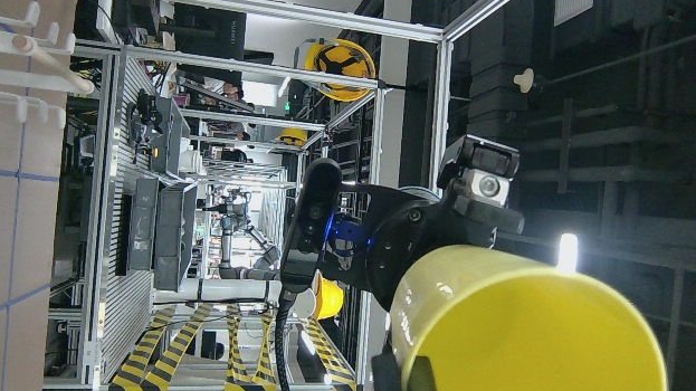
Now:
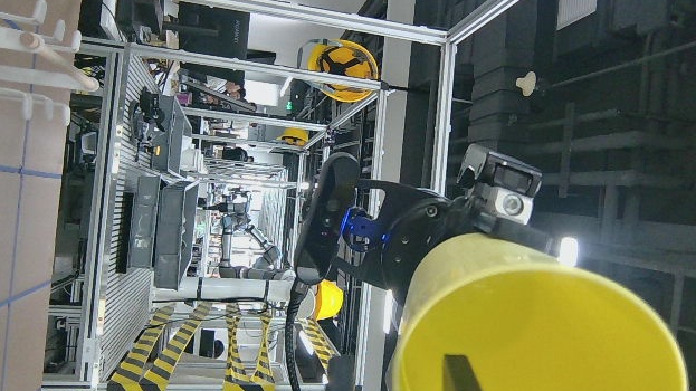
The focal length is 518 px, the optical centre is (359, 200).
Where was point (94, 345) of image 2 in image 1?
[95, 348]
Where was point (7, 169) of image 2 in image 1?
[4, 172]
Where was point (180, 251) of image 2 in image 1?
[180, 253]
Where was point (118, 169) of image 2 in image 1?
[117, 171]
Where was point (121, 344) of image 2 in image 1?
[122, 347]
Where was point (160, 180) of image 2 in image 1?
[158, 182]
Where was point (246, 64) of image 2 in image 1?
[243, 64]
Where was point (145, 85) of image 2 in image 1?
[142, 87]
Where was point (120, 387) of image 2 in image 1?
[121, 389]
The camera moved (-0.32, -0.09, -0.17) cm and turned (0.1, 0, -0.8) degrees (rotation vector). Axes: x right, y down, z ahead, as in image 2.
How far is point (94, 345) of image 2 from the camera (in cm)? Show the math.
Match in image 1: (95, 348)
Lens distortion: small
Corrected for the turn = (95, 348) rotated by (-0.1, 0, 0.8) degrees = (93, 345)
Shift in x = 93 - 94 = -1 px, too small to triangulate
Estimated depth ≈ 172.1 cm
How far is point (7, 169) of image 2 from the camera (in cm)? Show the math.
Match in image 1: (4, 172)
Lens distortion: small
Corrected for the turn = (4, 172) rotated by (-0.1, 0, 0.8) degrees = (4, 168)
Shift in x = 4 - 7 = -3 px, too small to triangulate
Estimated depth ≈ 89.5 cm
